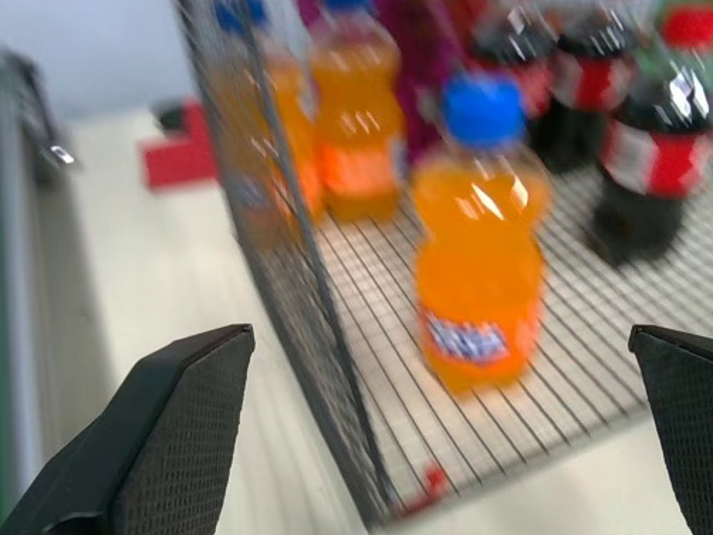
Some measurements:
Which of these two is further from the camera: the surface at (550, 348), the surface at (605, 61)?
The surface at (605, 61).
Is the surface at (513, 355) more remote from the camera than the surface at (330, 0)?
Nope.
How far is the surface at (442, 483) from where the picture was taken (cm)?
26.6 cm.
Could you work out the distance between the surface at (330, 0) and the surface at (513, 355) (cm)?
23.7 cm.
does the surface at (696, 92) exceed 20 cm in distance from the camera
Yep.
